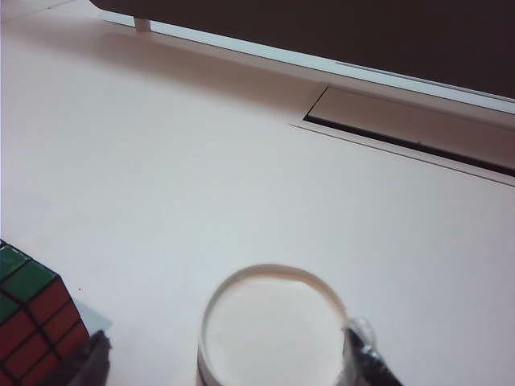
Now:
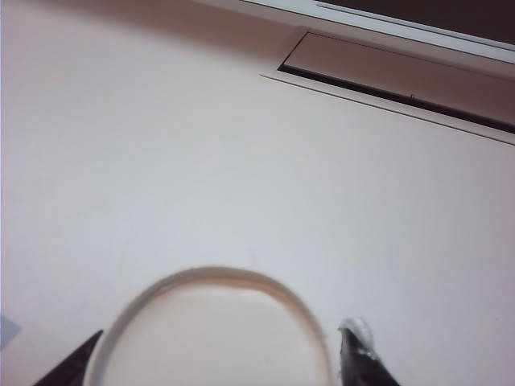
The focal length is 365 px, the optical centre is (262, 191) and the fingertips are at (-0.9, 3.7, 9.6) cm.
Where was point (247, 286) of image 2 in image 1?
[293, 279]
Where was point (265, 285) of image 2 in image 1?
[305, 278]
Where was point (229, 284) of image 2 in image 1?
[281, 276]
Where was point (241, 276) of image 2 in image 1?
[289, 271]
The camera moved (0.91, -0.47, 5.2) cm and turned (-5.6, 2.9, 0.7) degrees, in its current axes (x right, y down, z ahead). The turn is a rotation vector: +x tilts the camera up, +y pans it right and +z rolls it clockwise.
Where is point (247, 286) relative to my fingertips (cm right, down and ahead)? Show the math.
In image 1: (293, 279)
Lens distortion: small
With the camera's turn undone = (293, 279) rotated by (5.6, -2.9, -0.7) degrees = (275, 242)
Parallax in y = 242 − 286 = -44 px
Pixels from centre = 242 − 191 = 51 px
Depth = (focal length × move down − pixels from centre × move ahead) / parallax = (365 × (-0.47) − 51 × 5.2) / (-44) = (-171.55 − 265.2) / (-44) = -436.75 / (-44) = 9.9 cm
Right of the camera = (x − centre x) × depth / focal length = (247 − 262) × 9.9 / 365 = -0.4 cm
Down from the camera = (y − centre y) × depth / focal length = (286 − 191) × 9.9 / 365 = 2.6 cm
From the fingertips = (right, down, depth) − fingertips = (-0.4, 2.6, 9.9) − (-0.9, 3.7, 9.6) = (0.5, -1.1, 0.3) cm
Between the fingers? maybe
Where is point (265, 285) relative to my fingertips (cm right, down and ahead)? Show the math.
In image 1: (305, 278)
Lens distortion: small
With the camera's turn undone = (305, 278) rotated by (5.6, -2.9, -0.7) degrees = (287, 240)
Parallax in y = 240 − 285 = -45 px
Pixels from centre = 240 − 191 = 49 px
Depth = (focal length × move down − pixels from centre × move ahead) / parallax = (365 × (-0.47) − 49 × 5.2) / (-45) = (-171.55 − 254.8) / (-45) = -426.35 / (-45) = 9.5 cm
Right of the camera = (x − centre x) × depth / focal length = (265 − 262) × 9.5 / 365 = 0.1 cm
Down from the camera = (y − centre y) × depth / focal length = (285 − 191) × 9.5 / 365 = 2.4 cm
From the fingertips = (right, down, depth) − fingertips = (0.1, 2.4, 9.5) − (-0.9, 3.7, 9.6) = (1.0, -1.3, -0.1) cm
Between the fingers? maybe
